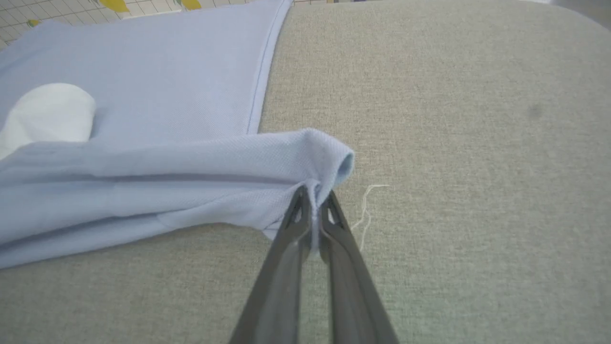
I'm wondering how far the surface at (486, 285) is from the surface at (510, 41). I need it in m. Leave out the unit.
0.218

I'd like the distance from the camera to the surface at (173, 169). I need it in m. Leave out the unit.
0.131

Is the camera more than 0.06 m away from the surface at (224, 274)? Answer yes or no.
yes

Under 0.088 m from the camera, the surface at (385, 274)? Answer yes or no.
no

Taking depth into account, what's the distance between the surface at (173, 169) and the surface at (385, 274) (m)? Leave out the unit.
0.126

